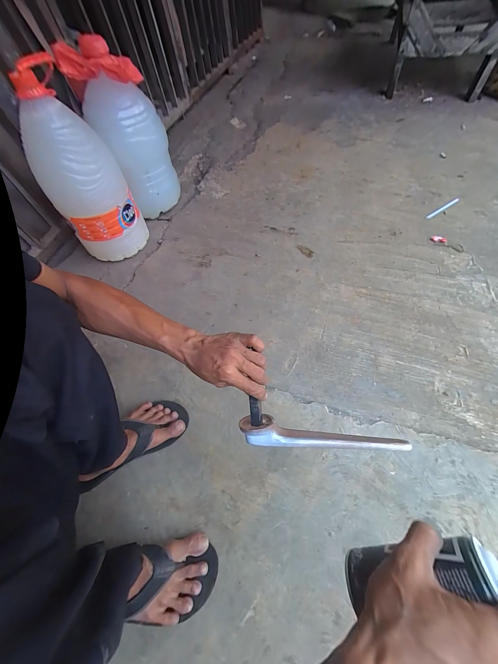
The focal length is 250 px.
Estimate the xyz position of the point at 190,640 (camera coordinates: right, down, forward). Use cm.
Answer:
(-9.8, 52.0, 42.9)

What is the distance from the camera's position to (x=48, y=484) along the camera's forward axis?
1.091 ft

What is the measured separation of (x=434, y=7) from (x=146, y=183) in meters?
1.99

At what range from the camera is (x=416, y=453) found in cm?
55.3

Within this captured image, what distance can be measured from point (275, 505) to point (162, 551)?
0.22 meters

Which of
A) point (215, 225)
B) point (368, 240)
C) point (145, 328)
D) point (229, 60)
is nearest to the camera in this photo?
point (145, 328)

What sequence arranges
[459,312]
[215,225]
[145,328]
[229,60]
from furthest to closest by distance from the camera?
[229,60] → [215,225] → [459,312] → [145,328]

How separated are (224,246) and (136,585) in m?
0.86

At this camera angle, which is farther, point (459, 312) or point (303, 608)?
point (459, 312)

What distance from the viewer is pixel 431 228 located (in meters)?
0.88

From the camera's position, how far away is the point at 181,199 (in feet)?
3.34

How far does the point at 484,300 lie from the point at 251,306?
2.183ft

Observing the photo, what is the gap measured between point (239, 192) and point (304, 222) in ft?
0.99

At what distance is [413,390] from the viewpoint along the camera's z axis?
618 mm

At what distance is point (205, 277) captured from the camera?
81.5 cm

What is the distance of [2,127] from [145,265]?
1.560 feet

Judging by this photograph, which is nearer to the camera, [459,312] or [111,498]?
[111,498]

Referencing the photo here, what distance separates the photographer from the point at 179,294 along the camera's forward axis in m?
0.80

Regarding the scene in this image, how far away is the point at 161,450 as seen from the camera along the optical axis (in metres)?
0.58

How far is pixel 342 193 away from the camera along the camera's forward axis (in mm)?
978

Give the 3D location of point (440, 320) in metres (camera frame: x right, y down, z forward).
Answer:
(0.533, -0.031, 0.708)

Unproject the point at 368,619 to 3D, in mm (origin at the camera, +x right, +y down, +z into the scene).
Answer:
(98, 236, 209)

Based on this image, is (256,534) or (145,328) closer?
(145,328)
